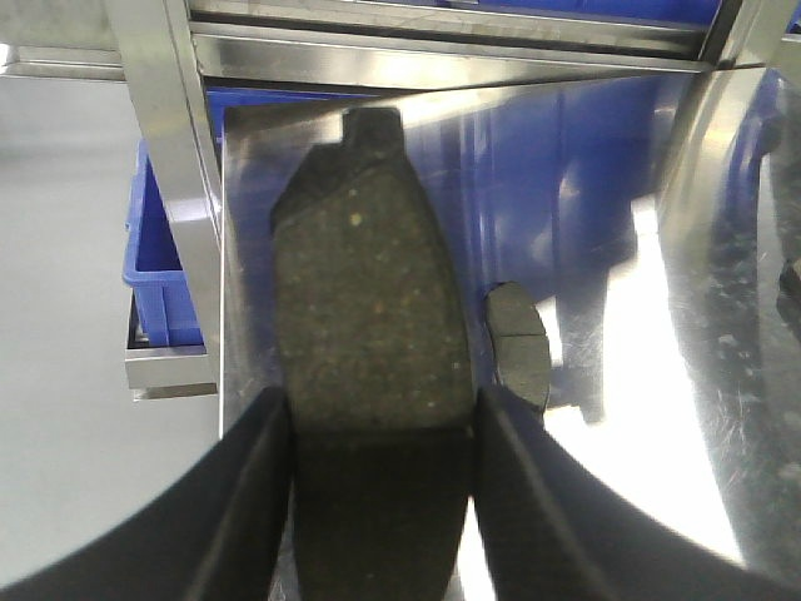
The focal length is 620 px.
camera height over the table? 31.8 cm
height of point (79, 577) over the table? 25.4 cm
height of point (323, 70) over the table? 2.4 cm
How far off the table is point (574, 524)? 24.7 cm
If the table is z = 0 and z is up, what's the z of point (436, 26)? 4.2 cm
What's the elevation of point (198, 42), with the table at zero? 5.9 cm
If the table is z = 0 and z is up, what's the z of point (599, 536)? 24.9 cm
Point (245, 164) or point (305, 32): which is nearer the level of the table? point (245, 164)
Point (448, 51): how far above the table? 3.3 cm
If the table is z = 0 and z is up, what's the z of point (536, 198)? 0.0 cm
